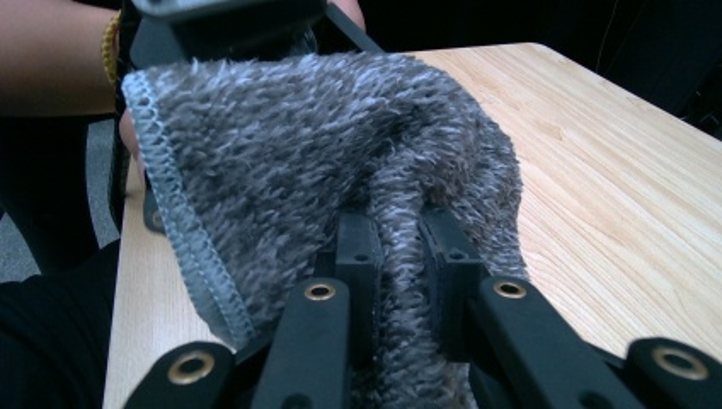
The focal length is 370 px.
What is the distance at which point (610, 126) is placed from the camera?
0.42 m

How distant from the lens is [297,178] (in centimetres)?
8.2

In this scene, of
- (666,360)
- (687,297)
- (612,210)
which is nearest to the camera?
(666,360)

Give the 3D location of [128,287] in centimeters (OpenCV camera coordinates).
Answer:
(-14.5, 5.2, 23.1)

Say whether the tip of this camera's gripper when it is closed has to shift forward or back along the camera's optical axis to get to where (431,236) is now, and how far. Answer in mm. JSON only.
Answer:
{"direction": "back", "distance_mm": 30}

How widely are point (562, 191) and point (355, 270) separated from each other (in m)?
0.32

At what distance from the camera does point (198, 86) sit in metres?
0.07

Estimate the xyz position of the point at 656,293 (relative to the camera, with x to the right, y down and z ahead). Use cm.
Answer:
(20.6, 6.3, 25.6)

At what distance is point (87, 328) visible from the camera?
260 millimetres

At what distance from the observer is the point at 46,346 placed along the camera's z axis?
0.24 m

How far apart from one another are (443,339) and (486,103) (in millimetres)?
418

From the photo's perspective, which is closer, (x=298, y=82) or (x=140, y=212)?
(x=298, y=82)

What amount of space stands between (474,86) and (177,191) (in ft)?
1.52

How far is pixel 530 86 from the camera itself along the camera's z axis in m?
0.48

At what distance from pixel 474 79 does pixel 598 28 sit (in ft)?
3.51

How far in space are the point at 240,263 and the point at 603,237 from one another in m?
0.30

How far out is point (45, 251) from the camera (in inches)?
15.82

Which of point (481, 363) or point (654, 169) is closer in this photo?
point (481, 363)

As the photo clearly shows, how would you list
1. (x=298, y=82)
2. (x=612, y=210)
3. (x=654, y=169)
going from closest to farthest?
1. (x=298, y=82)
2. (x=612, y=210)
3. (x=654, y=169)

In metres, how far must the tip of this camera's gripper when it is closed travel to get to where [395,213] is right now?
0.03

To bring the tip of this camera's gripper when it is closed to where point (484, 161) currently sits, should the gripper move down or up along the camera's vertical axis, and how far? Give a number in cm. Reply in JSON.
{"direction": "up", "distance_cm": 1.8}

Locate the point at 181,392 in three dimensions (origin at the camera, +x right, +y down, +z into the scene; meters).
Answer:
(-0.025, 0.027, 0.052)

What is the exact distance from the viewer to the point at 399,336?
79mm

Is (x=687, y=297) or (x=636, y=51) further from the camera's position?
(x=636, y=51)

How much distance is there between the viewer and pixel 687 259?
0.28 meters

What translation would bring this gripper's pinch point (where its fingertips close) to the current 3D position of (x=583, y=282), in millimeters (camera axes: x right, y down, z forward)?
(148, 48, 147)
